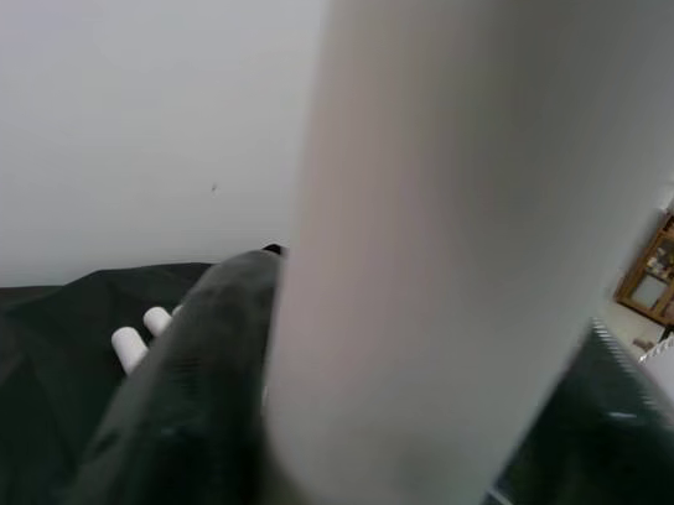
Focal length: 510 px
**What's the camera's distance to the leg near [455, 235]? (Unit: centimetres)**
Somewhere near 5.7 centimetres.

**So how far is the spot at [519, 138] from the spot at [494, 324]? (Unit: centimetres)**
It comes to 2.3 centimetres.

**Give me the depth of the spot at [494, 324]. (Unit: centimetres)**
About 6.2 centimetres.

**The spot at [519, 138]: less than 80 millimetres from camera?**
yes

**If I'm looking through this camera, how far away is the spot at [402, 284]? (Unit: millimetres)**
The spot at [402, 284] sits about 60 millimetres away.

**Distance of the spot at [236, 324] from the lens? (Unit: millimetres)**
That's 67 millimetres.

